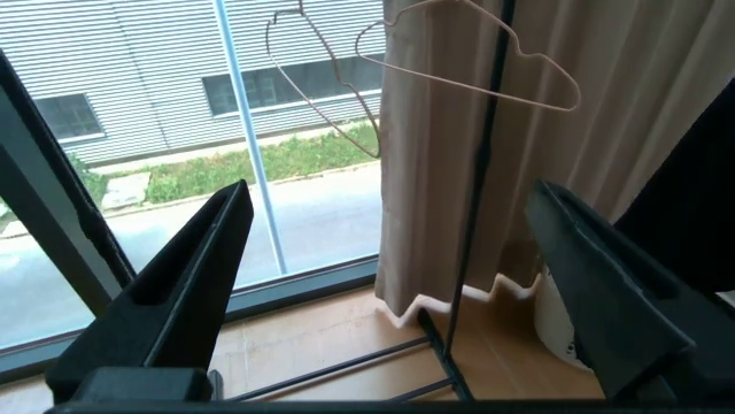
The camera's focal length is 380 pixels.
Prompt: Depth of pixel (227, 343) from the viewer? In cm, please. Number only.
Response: 128.8

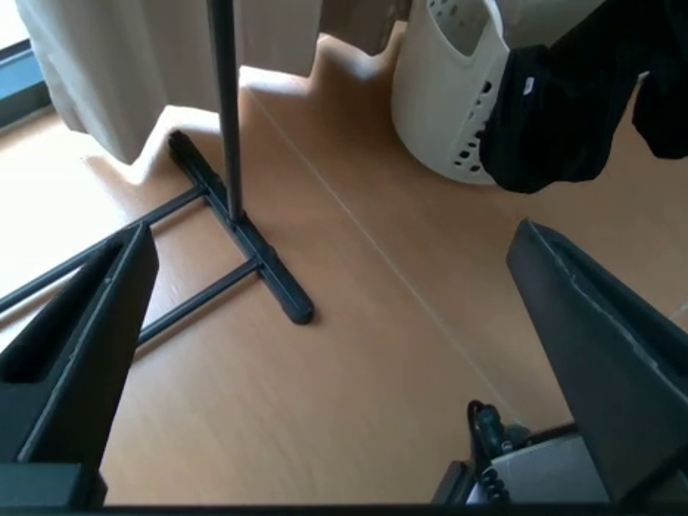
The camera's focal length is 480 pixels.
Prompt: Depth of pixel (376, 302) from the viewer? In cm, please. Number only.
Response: 78.6

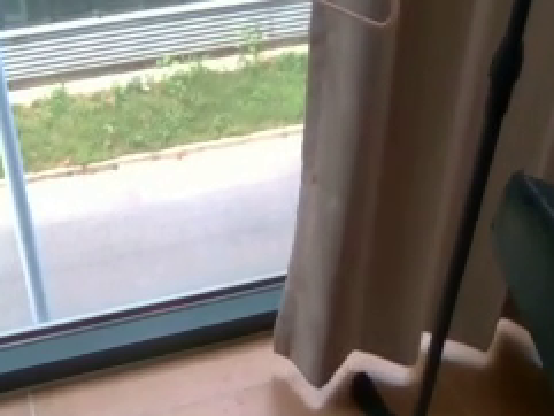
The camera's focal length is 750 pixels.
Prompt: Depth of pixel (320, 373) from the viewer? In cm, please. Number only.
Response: 144.5

